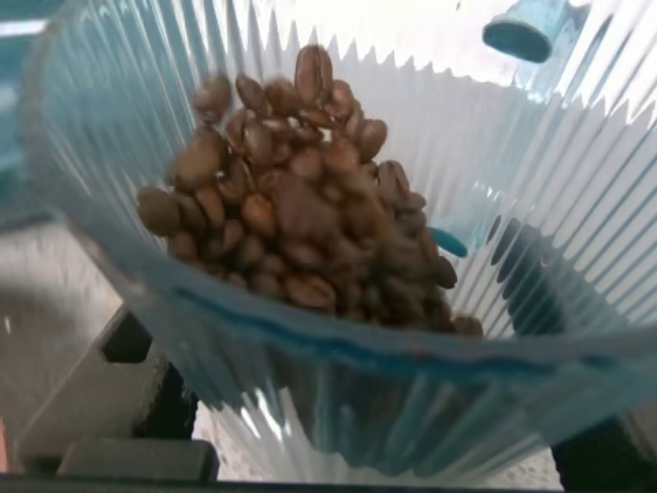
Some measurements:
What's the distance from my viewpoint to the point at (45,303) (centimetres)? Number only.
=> 21.5
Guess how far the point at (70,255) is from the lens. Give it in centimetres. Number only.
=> 22.8
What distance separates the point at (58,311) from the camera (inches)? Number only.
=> 8.4
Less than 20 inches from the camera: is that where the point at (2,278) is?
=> Yes
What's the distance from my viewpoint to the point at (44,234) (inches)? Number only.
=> 9.2
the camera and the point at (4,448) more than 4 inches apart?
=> Yes
